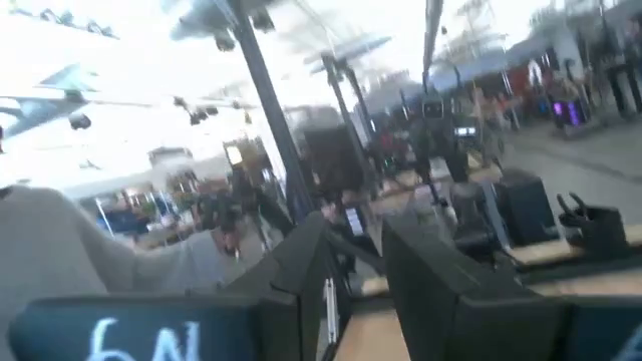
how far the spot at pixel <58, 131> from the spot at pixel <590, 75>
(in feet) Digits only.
21
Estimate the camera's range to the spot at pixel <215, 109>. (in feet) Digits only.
14
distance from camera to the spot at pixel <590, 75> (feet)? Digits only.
12
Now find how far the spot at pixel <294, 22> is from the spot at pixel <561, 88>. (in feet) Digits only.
11
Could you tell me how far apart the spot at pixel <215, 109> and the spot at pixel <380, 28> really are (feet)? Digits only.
8
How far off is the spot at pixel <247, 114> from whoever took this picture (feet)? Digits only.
14
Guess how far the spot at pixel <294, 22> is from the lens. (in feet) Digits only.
13
